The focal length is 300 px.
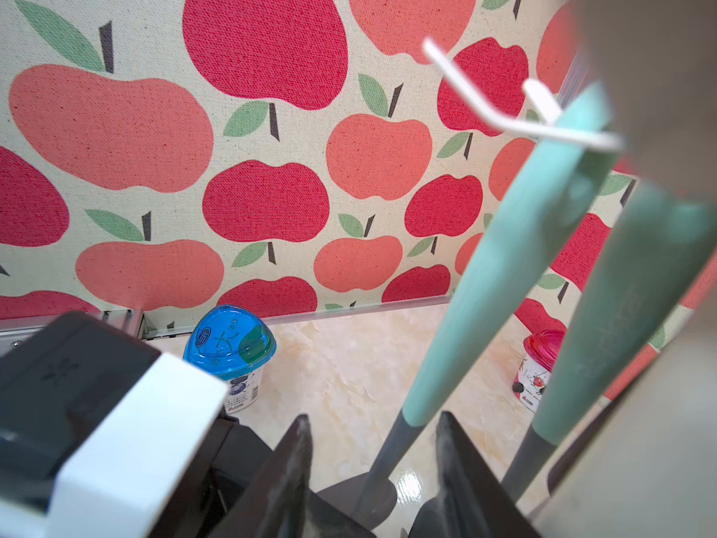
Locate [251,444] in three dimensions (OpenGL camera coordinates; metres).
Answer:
(-0.051, -0.078, -0.149)

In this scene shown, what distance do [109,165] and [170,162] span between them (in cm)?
6.6

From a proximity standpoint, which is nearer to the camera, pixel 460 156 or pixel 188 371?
pixel 188 371

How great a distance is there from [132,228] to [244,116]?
22.0cm

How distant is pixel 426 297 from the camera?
0.748 metres

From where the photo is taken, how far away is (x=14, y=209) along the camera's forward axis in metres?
0.385

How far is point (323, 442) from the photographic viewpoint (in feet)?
1.305

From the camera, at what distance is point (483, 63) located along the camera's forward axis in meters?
0.458

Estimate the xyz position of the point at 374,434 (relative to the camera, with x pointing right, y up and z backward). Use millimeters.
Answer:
(23, -209, -417)

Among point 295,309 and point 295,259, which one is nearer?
point 295,259

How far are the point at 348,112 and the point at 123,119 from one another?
279 millimetres

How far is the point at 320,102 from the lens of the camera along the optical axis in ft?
1.368

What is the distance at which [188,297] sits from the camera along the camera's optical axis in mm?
530

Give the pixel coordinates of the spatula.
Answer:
(497,262)

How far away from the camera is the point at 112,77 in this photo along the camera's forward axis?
34.0cm

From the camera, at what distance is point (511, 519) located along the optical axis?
6.0 centimetres

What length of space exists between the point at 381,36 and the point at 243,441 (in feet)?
1.473
